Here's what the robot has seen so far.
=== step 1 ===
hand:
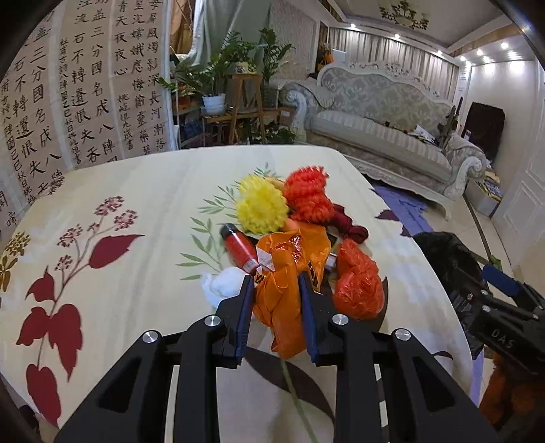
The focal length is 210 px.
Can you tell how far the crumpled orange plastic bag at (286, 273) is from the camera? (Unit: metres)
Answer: From where the picture was taken, the crumpled orange plastic bag at (286, 273) is about 0.11 m away.
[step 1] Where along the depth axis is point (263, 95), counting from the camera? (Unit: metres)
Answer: Point (263, 95) appears at a camera distance of 1.24 m.
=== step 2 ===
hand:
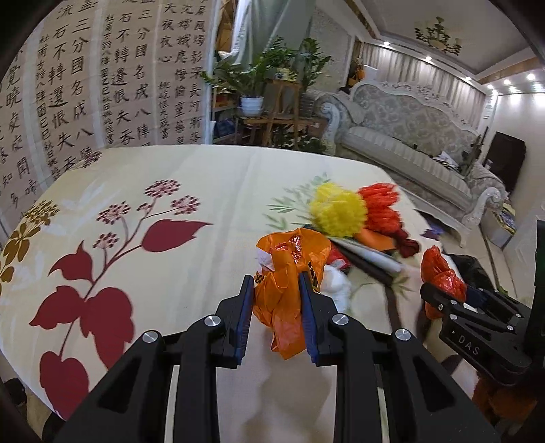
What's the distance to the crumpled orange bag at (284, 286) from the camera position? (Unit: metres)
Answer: Measured from the camera, the crumpled orange bag at (284, 286) is 0.11 m away.
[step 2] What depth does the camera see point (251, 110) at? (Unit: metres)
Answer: From where the picture was taken, point (251, 110) is about 1.19 m away.
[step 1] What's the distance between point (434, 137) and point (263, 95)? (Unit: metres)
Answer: The Euclidean distance from point (434, 137) to point (263, 95) measures 1.70 m.
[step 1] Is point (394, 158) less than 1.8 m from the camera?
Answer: Yes.
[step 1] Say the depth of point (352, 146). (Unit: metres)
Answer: From the lens, point (352, 146) is about 1.51 m away.
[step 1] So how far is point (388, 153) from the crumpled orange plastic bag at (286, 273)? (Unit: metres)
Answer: A straight line from point (388, 153) to the crumpled orange plastic bag at (286, 273) would be 1.65 m long.
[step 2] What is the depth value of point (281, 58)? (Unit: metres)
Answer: Looking through the camera, point (281, 58) is about 1.07 m away.
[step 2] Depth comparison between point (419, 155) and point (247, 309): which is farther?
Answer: When point (419, 155) and point (247, 309) are compared by camera distance, the farther is point (419, 155).
